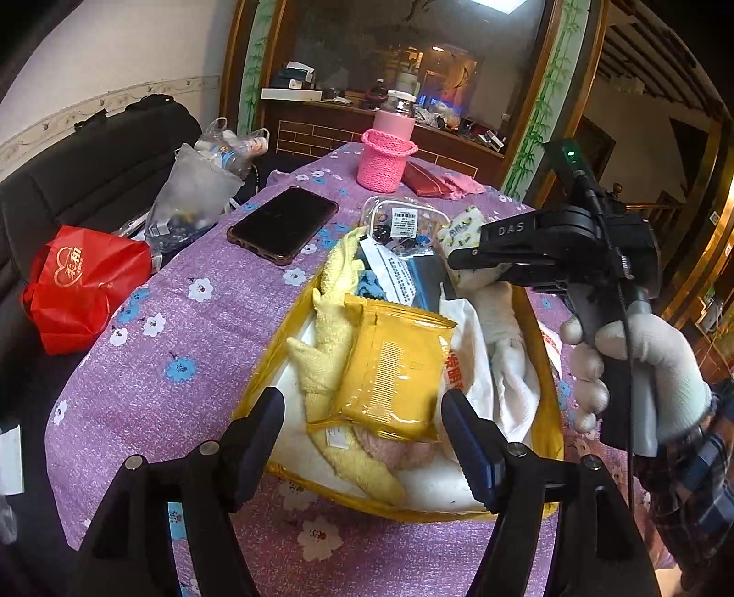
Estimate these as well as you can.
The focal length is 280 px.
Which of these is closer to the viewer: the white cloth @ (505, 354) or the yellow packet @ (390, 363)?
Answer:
the yellow packet
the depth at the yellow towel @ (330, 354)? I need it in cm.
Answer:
16.0 centimetres
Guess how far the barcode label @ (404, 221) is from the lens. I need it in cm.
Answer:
26.8 centimetres
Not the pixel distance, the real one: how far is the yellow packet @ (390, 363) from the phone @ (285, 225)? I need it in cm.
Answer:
23.0 centimetres
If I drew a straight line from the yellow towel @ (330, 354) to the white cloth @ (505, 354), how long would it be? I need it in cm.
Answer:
13.1 centimetres
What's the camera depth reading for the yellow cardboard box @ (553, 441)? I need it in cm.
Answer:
13.9 centimetres
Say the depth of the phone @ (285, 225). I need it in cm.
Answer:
29.8 centimetres
